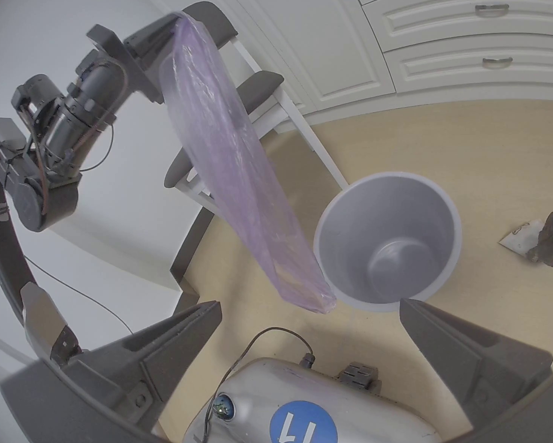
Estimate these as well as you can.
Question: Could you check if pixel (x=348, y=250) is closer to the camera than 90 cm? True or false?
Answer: True.

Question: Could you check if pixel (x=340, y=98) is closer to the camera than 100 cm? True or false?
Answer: True.

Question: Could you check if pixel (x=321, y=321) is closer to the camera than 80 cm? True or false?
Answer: True.

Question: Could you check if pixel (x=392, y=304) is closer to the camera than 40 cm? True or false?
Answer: True.

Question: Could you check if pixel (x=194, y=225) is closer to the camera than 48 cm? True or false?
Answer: False.

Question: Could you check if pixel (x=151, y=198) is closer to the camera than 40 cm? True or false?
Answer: False.

